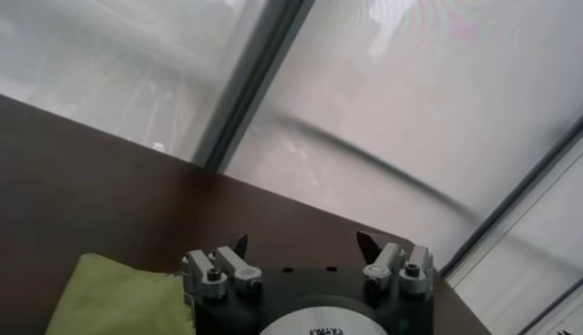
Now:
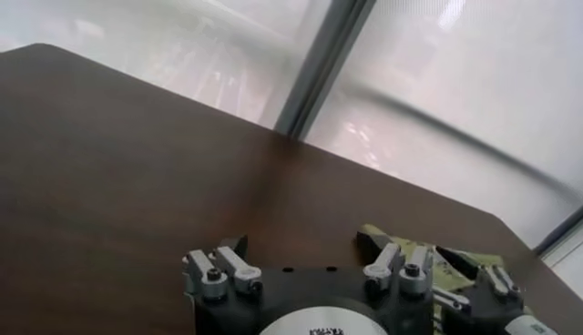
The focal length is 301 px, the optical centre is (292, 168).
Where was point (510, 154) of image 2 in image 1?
[423, 182]
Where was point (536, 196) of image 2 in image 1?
[446, 219]
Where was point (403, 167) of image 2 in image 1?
[328, 194]
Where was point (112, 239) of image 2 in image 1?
out of view
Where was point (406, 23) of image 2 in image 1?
[329, 57]
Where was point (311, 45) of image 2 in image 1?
[235, 70]
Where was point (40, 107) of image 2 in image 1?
out of view
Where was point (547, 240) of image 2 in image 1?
[455, 259]
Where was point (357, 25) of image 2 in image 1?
[281, 55]
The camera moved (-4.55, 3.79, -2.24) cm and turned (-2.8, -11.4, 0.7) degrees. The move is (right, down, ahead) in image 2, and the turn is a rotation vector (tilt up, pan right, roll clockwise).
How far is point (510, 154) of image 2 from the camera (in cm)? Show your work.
Same point in image 1: (423, 182)
Lens distortion: small
With the camera's turn undone = (423, 182) rotated by (2.8, 11.4, -0.7) degrees = (502, 166)
Shift in y = 166 − 154 = 12 px
Pixels from centre = 166 − 168 = -2 px
Depth = (focal length × move down − pixels from centre × move ahead) ÷ shift = (301 × 3.79 − (-2) × (-2.24)) ÷ 12 = (1140.79 − 4.48) ÷ 12 = 1136.31 ÷ 12 = 94.7 cm
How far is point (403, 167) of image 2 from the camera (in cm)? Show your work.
Same point in image 1: (328, 194)
Lens distortion: small
With the camera's turn undone = (328, 194) rotated by (2.8, 11.4, -0.7) degrees = (391, 179)
Shift in x = 391 − 403 = -12 px
Pixels from centre = 391 − 292 = 99 px
Depth = (focal length × move right − pixels from centre × move ahead) ÷ shift = (301 × (-4.55) − 99 × (-2.24)) ÷ (-12) = (-1369.55 − (-221.76)) ÷ (-12) = -1147.79 ÷ (-12) = 95.6 cm
